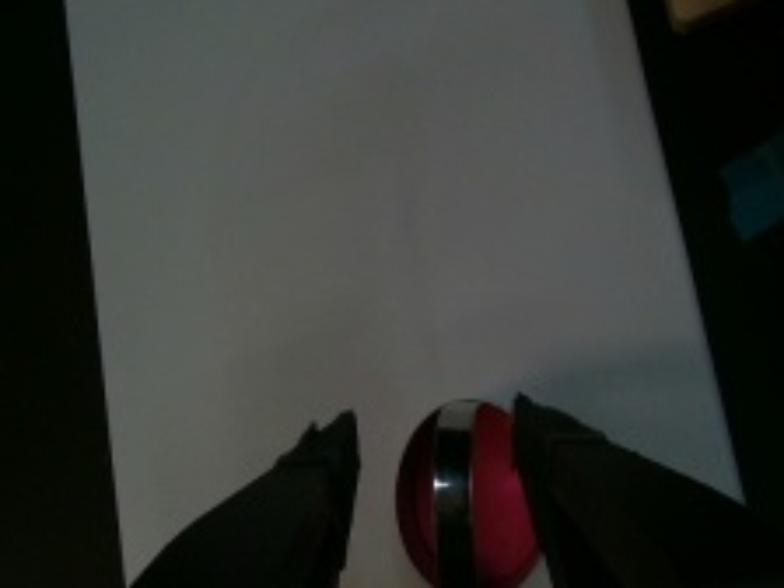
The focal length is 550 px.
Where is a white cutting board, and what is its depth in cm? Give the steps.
Position in the image: (393, 173)
Opposite edges: (107, 369), (696, 309)
Apparent size = sqrt((696 - 107)^2 + (369 - 309)^2) = 592 px
True size: about 27.3 cm
Depth = focal length * true size / apparent size = 550 * 27.3 / 592 = 25.4 cm
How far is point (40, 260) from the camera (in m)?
0.290
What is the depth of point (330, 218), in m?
0.254
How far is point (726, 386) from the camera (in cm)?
21.3
